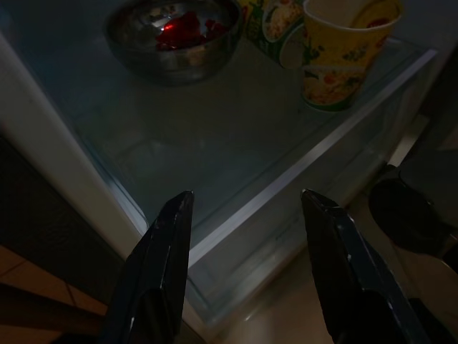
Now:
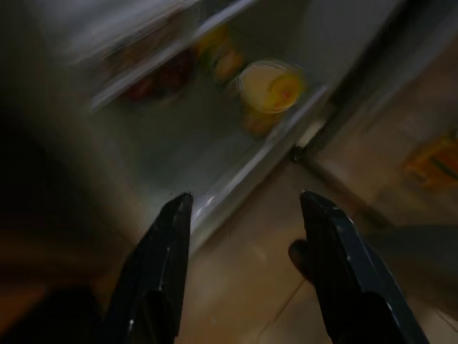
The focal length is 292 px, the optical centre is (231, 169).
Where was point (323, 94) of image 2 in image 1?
[428, 65]
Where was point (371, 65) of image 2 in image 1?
out of view
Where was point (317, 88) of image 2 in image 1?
[418, 56]
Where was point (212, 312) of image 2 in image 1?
out of view
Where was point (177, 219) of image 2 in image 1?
on the gripper
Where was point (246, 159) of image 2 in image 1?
[316, 141]
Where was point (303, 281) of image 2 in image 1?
out of view
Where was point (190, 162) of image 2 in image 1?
[231, 148]
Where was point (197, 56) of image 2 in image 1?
[242, 13]
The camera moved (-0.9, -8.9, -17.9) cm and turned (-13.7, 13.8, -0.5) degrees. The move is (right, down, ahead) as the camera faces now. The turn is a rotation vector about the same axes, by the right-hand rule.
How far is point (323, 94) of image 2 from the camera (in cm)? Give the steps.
Same point in image 1: (428, 65)
Lens distortion: small
With the camera's turn undone = (428, 65) rotated by (13.7, -13.8, 0.5) degrees = (355, -1)
Shift in y = -1 - 94 = -95 px
Pixels from centre = -1 - 169 = -170 px
Depth = (focal length * move down - pixels from centre * move ahead) / shift = (292 * (-8.9) - (-170) * (-17.9)) / (-95) = (-2598.8 - 3043) / (-95) = -5641.8 / (-95) = 59.4 cm
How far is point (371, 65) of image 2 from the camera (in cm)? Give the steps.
Same point in image 1: out of view, so can't triangulate
Estimated depth: about 49.9 cm
